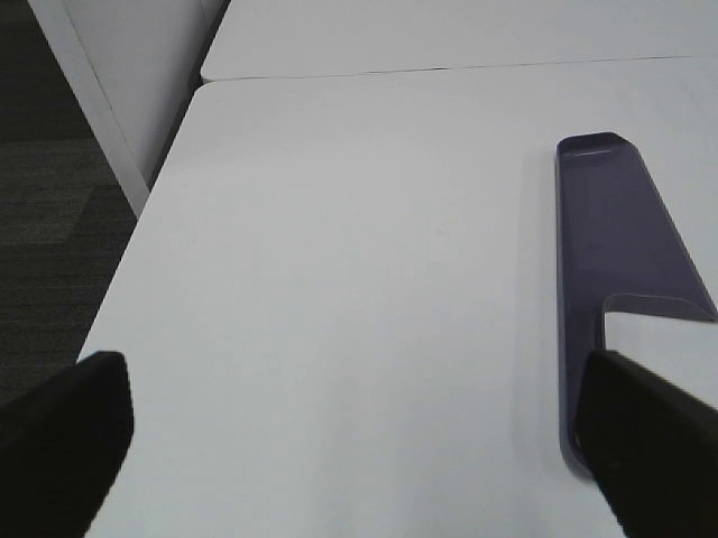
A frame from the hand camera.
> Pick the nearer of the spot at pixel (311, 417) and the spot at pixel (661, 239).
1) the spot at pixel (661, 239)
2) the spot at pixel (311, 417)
2
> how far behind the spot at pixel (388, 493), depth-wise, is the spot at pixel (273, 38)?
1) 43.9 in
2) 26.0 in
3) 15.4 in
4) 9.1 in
3
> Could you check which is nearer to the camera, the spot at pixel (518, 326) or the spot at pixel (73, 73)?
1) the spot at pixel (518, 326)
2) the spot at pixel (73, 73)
1
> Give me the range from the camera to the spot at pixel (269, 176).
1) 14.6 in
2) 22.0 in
2
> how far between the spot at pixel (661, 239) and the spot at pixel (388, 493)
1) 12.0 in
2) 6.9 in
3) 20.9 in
1
